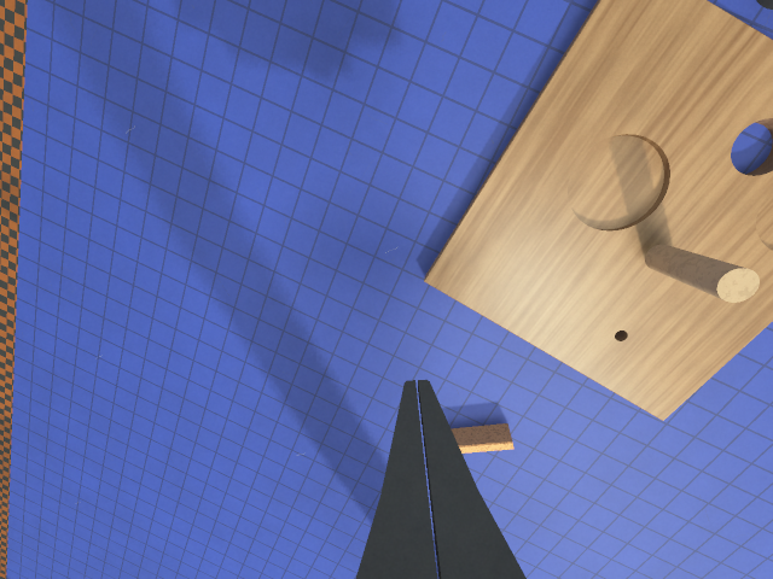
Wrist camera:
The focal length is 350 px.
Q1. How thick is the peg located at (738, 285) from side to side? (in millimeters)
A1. About 16 millimeters.

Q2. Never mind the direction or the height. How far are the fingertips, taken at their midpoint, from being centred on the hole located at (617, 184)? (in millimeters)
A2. About 127 millimeters.

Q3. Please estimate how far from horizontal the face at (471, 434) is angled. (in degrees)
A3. About 90 deg.

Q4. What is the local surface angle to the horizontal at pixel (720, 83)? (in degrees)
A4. About 0 deg.

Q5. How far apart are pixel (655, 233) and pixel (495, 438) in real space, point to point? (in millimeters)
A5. About 177 millimeters.

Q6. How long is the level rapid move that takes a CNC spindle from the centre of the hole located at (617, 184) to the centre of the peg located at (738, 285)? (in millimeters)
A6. About 53 millimeters.

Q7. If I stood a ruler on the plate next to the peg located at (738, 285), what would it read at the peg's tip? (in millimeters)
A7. About 60 millimeters.

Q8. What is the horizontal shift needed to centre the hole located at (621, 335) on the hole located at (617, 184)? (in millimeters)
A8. About 98 millimeters.

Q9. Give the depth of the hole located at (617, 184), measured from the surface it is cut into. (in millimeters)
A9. About 6 millimeters.

